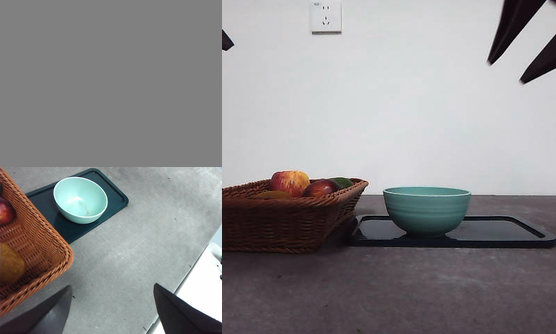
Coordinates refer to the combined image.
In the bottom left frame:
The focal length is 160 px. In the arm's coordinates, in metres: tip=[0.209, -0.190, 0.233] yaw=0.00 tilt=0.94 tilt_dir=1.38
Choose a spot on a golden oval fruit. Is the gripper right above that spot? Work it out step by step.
Golden oval fruit: at (10, 266)
Going straight down, the gripper lands at: (87, 324)
Gap right in the image ≈ -0.135 m
Gap up in the image ≈ 0.074 m
Image right, in the arm's axes = (cos(yaw), sin(yaw)) = (cos(0.00), sin(0.00)) = (1.000, 0.000)
Image up, in the arm's axes = (-sin(yaw), cos(yaw)) = (0.000, 1.000)
Move = gap right × image right + gap up × image up = -0.135 × (1.000, 0.000) + 0.074 × (0.000, 1.000) = (-0.135, 0.074) m
Target = tip + move = (0.209, -0.190) + (-0.135, 0.074) = (0.074, -0.116) m
Length of the move = √((-0.135)² + 0.074²) = 0.154 m
Lined up (within 0.02 m)? 0.154 ≥ 0.02, so no
